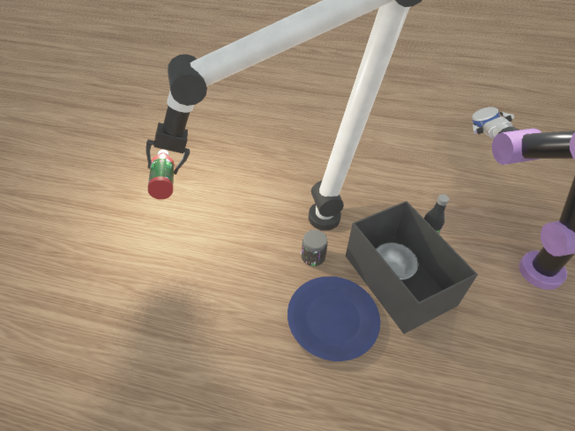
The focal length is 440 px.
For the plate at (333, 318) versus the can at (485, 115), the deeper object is the can.
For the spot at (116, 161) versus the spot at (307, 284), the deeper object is the spot at (116, 161).
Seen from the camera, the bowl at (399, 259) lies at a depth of one hundred forty-one centimetres.
